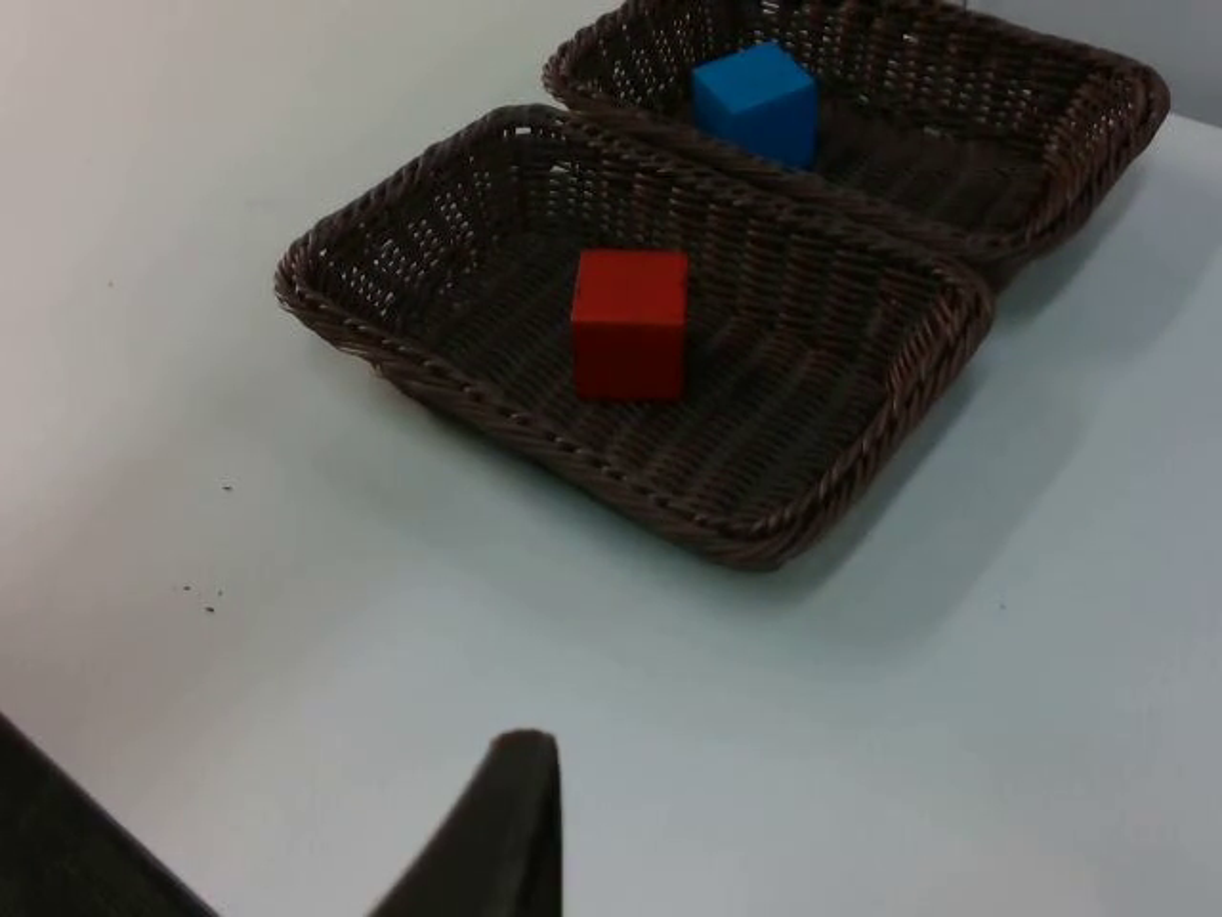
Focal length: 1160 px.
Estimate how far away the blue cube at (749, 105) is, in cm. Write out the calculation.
True size: about 6.5 cm
Opposite edges: (694, 105), (816, 105)
Apparent size = 816 - 694 = 122 px
Depth = focal length * true size / apparent size = 1160 * 6.5 / 122 = 61.8 cm
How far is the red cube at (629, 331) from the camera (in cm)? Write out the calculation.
True size: about 6.7 cm
Opposite edges: (629, 251), (629, 398)
Apparent size = 398 - 251 = 147 px
Depth = focal length * true size / apparent size = 1160 * 6.7 / 147 = 52.9 cm
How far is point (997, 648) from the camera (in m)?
0.457
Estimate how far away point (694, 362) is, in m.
0.559
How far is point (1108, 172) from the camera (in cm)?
55.6
